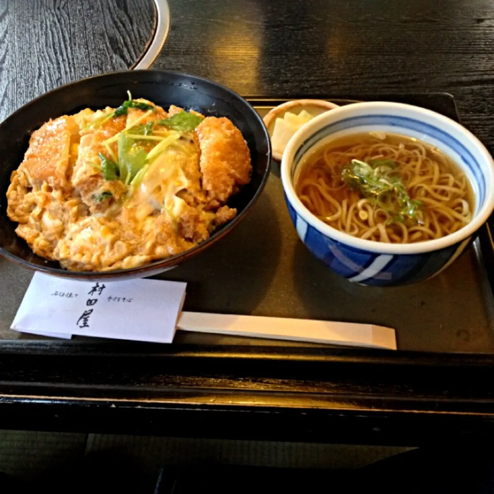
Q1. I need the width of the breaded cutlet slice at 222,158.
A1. 1.3 inches

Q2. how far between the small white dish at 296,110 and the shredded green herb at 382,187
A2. 5.1 inches

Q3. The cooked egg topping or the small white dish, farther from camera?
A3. the small white dish

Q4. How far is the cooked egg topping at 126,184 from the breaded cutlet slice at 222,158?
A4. 2.5 inches

